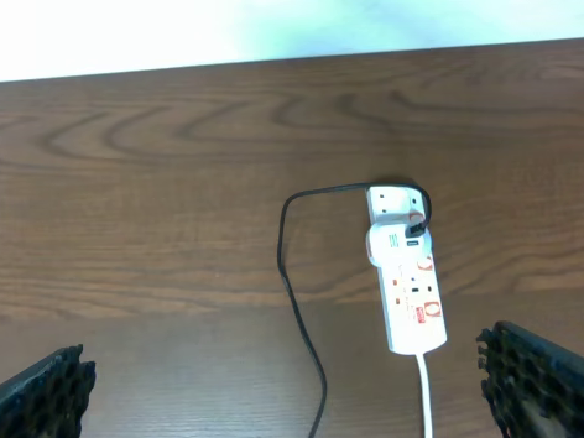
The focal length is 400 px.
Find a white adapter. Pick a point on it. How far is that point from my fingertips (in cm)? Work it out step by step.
Where the fingertips would meet: pixel (269, 368), depth ≈ 9.5 cm
White adapter: pixel (401, 254), depth ≈ 45.4 cm
Forward = object depth - fingertip depth = 45.4 - 9.5 = 35.9 cm
Right of the fingertips ≈ 14.9 cm
Down from the fingertips ≈ 0.3 cm
Distance = √(forward² + right² + down²) = √(35.9² + 14.9² + 0.3²) = 38.9 cm
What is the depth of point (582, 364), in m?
0.068
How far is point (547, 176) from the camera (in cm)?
53.4
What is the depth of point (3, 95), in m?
0.594
